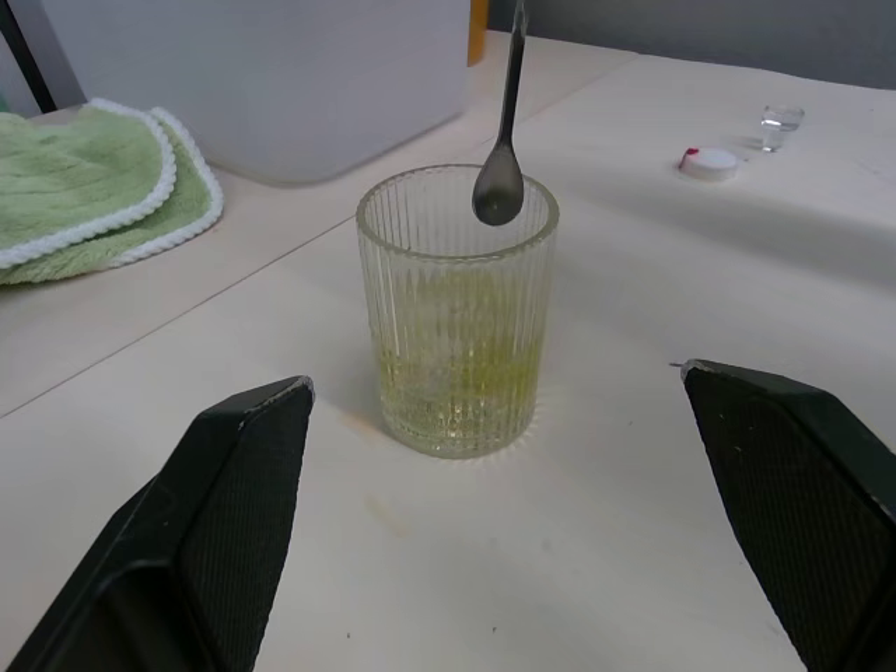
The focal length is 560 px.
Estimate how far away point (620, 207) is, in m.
0.378
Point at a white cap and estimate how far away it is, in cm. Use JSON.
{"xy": [710, 164], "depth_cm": 40.7}
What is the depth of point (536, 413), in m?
0.238
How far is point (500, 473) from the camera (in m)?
0.214
